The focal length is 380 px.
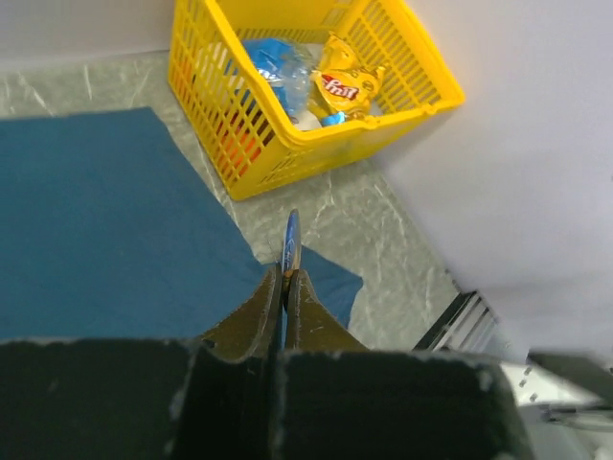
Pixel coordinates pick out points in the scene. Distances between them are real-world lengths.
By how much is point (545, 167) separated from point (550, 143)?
44 millimetres

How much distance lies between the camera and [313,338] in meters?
0.081

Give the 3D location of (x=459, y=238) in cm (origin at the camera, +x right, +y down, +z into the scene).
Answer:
(35.0, 1.3, 84.8)

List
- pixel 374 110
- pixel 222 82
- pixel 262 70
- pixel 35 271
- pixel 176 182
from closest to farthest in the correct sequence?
pixel 35 271 → pixel 222 82 → pixel 262 70 → pixel 176 182 → pixel 374 110

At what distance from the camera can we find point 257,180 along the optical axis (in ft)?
1.837

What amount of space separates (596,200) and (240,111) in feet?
2.024

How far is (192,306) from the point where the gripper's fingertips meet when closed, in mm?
419

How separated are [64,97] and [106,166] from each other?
0.416ft

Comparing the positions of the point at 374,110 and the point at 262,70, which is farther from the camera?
the point at 374,110

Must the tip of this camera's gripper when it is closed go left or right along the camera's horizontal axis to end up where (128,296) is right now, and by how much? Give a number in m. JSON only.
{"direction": "left", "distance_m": 0.227}

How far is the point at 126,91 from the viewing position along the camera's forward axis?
61.1 cm

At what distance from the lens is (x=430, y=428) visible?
0.029 meters

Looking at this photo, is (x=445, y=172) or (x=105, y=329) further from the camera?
(x=445, y=172)

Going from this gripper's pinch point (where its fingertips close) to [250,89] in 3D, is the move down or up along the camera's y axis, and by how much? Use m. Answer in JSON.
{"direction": "up", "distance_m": 0.188}

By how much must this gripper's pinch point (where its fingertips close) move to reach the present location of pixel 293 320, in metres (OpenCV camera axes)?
(0.003, 0.004, -0.057)

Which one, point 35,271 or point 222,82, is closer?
point 35,271

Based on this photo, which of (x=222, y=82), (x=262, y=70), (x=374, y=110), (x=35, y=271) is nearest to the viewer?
(x=35, y=271)

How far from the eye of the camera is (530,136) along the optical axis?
0.670 meters

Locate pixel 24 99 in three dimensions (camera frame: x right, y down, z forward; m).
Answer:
(-0.396, -0.188, 0.523)

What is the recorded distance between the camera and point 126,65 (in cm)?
62.9

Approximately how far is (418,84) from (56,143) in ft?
2.069

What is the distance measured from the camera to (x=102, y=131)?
55.8cm

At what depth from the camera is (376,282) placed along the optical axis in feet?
2.403

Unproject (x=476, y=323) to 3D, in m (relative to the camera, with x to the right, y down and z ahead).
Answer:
(0.384, 0.204, 0.835)

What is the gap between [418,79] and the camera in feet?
2.397

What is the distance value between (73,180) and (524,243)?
31.82 inches

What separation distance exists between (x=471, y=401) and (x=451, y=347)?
821 mm
